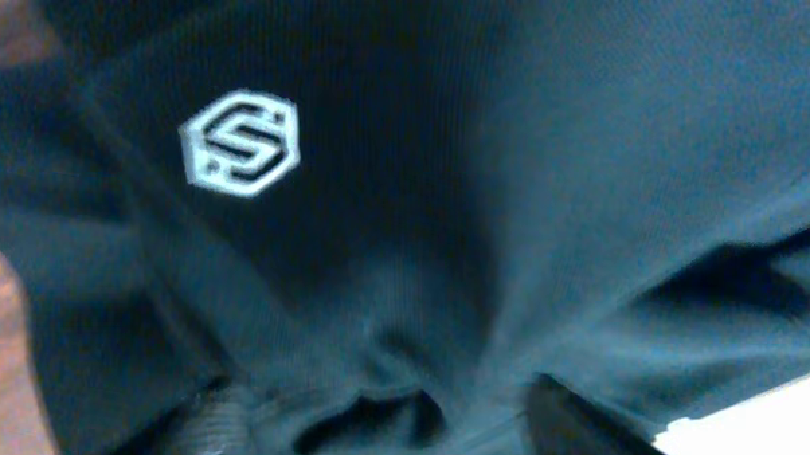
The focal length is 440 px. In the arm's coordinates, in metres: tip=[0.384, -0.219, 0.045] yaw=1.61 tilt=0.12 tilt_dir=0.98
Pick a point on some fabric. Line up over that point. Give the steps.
Fabric: pixel (533, 215)
Going straight down, the gripper lands at: (364, 263)
Gap right in the image ≈ 0.054 m
Gap up in the image ≈ 0.016 m
Image right, in the arm's axes = (cos(yaw), sin(yaw)) = (cos(1.61), sin(1.61)) = (-0.039, 0.999)
Image up, in the arm's axes = (-sin(yaw), cos(yaw)) = (-0.999, -0.039)
Move = gap right · image right + gap up · image up = 0.054 · (-0.039, 0.999) + 0.016 · (-0.999, -0.039) = (-0.018, 0.053) m
Target = tip + move = (0.384, -0.219) + (-0.018, 0.053) = (0.366, -0.166) m
Distance to move = √((-0.018)² + 0.053²) = 0.056 m
Lined up already (within 0.02 m)? 0.056 ≥ 0.02, so no
